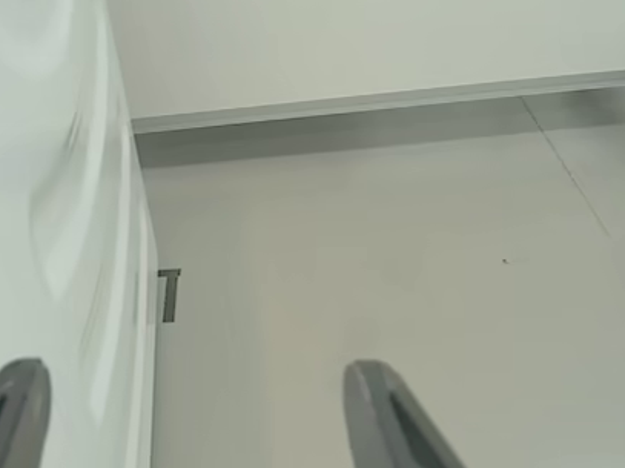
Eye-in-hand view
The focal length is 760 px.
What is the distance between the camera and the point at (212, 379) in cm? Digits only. 66.1
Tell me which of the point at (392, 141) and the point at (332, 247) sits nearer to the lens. point at (332, 247)
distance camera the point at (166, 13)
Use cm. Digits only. 82.2
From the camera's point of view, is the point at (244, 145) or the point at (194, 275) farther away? point at (244, 145)
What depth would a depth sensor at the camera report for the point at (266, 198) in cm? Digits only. 90.2
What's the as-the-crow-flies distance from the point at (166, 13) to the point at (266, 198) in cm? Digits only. 22.7
